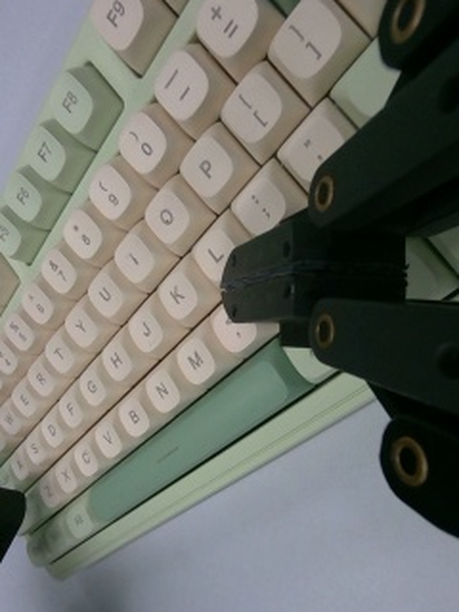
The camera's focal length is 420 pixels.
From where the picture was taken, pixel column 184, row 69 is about 11.0 cm away.
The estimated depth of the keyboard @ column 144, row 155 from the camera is 12.2 cm.
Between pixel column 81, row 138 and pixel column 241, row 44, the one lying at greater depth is pixel column 81, row 138.
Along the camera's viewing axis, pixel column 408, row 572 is 13.5 cm out.
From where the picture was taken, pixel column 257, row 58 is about 10.6 cm away.
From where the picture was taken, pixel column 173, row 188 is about 12.2 cm away.
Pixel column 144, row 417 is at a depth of 14.6 cm.
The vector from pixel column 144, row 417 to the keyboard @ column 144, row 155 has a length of 8.6 cm.
